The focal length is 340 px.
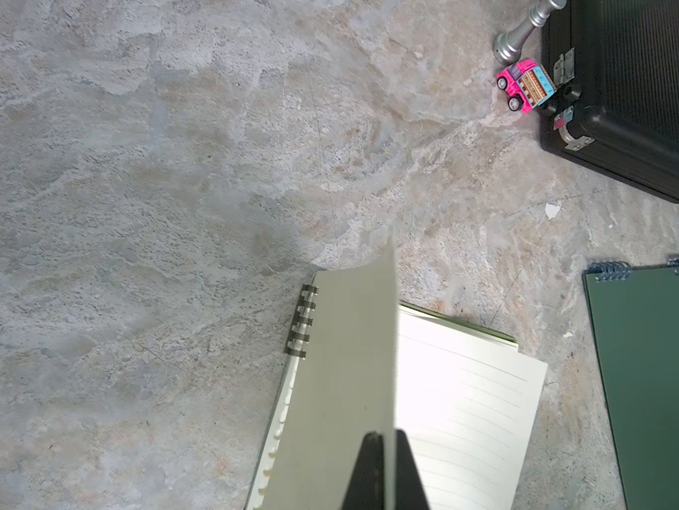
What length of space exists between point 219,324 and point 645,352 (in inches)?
15.40

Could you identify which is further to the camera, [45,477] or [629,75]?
[629,75]

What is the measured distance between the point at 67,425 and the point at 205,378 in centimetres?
6.9

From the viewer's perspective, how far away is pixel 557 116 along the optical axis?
29.7 centimetres

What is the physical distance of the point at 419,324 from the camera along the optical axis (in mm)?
263

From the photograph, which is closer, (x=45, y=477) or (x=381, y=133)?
(x=45, y=477)

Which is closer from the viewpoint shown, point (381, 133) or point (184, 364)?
point (184, 364)

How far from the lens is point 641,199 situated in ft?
1.14

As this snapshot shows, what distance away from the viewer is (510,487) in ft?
0.84

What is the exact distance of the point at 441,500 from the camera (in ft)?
0.80

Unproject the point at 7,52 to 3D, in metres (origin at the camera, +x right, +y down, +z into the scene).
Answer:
(-0.202, -0.118, 0.240)

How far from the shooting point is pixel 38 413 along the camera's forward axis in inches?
8.24

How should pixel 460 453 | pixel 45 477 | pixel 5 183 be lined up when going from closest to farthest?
pixel 45 477 → pixel 5 183 → pixel 460 453

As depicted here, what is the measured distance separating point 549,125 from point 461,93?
9.3 centimetres

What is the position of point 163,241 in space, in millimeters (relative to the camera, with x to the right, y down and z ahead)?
(-110, -8, 238)

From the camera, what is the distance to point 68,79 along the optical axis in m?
0.24

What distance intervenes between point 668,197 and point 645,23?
0.17 metres

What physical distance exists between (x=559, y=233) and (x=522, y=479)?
0.679ft

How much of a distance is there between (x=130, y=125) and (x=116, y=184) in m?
0.04

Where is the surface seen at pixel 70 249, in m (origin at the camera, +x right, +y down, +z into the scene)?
(-0.156, -0.003, 0.227)

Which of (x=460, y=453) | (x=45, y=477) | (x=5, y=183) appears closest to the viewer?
(x=45, y=477)

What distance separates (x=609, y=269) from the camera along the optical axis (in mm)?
313

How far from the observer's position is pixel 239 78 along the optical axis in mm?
269
